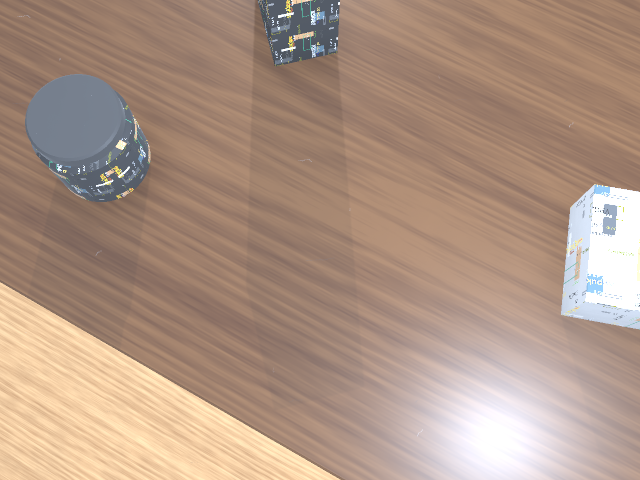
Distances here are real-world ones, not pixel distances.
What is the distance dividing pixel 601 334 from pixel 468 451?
0.159 m

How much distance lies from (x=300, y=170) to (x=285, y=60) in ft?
0.377

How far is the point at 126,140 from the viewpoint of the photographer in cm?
58.2

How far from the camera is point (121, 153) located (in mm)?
582

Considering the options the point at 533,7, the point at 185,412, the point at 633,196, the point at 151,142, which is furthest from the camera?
the point at 185,412

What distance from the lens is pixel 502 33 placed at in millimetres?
699

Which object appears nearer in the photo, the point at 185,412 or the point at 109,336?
the point at 109,336

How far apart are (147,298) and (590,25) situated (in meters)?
0.515

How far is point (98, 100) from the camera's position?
571mm

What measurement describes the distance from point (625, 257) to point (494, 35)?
0.267 meters

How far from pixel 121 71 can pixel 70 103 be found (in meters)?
0.128

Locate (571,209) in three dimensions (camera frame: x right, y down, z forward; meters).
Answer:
(0.233, -0.028, 0.640)

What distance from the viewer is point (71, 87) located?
57.5cm

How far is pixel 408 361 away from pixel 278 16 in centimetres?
32.5

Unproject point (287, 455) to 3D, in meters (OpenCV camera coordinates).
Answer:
(-0.067, 0.445, 1.424)

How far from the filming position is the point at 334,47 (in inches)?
26.81

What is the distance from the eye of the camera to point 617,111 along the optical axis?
2.212 ft

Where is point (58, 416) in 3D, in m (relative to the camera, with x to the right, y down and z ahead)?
(-0.548, 0.370, 1.446)

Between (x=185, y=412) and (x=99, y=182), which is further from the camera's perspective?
(x=185, y=412)

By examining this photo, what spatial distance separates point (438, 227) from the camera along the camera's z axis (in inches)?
25.18

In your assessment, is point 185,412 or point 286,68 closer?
point 286,68

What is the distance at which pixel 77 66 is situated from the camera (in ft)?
2.256

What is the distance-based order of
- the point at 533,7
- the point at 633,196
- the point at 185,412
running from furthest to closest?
the point at 185,412 → the point at 533,7 → the point at 633,196
